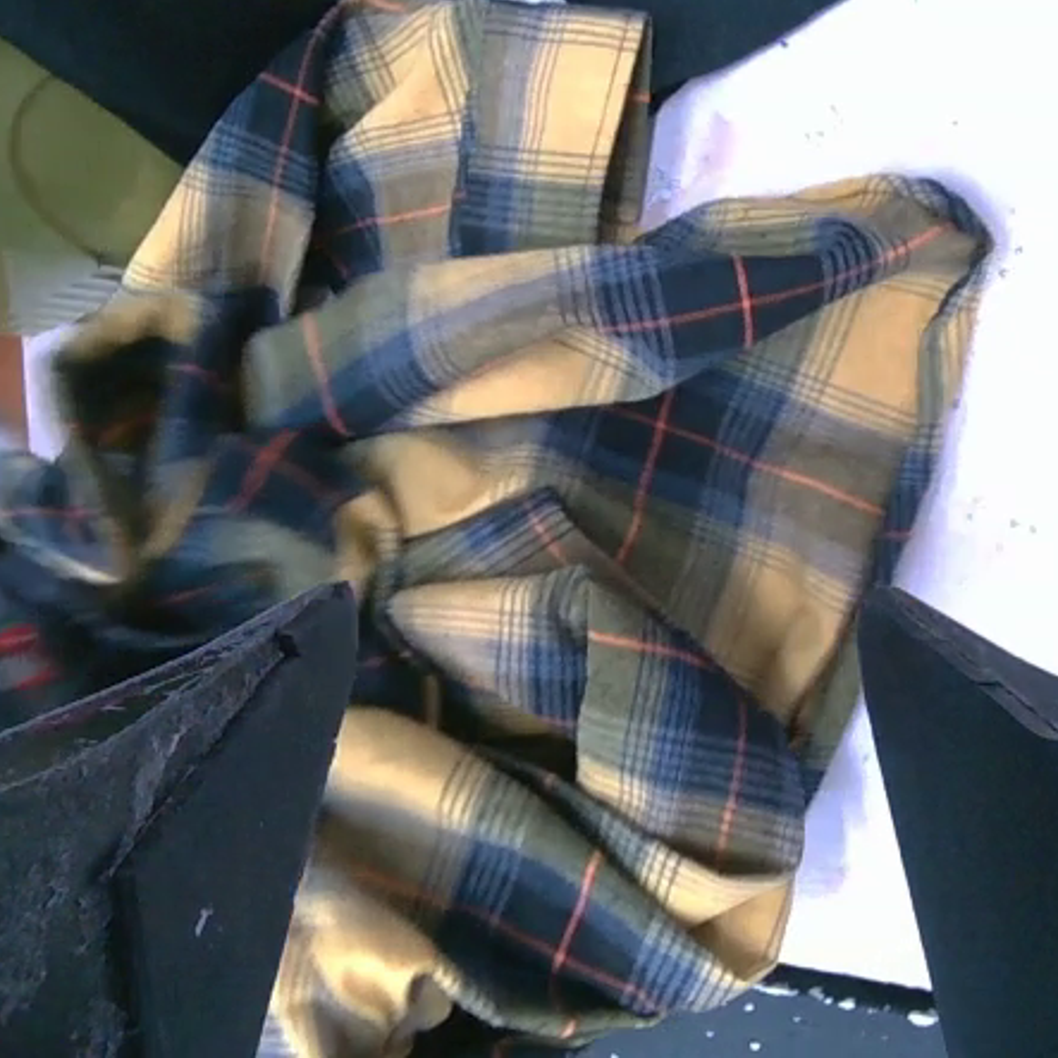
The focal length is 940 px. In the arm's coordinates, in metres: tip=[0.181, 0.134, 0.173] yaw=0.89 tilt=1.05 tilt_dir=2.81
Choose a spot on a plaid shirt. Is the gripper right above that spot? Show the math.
Plaid shirt: pixel (610, 466)
Going straight down, the gripper lands at: (884, 596)
Error right in the picture ~ -0.088 m
Error up in the picture ~ 0.043 m
Picture right, in the arm's axes = (cos(yaw), sin(yaw)) = (cos(0.89), sin(0.89)) = (0.629, 0.777)
Picture up, in the arm's axes = (-sin(yaw), cos(yaw)) = (-0.777, 0.629)
Move = error right * picture right + error up * picture up = -0.088 * (0.629, 0.777) + 0.043 * (-0.777, 0.629) = (-0.089, -0.041) m
New position = tip + move = (0.181, 0.134) + (-0.089, -0.041) = (0.092, 0.093) m
Length of the move = sqrt((-0.089)**2 + (-0.041)**2) = 0.098 m
Lined up (within 0.02 m)? 0.098 >= 0.02, so no
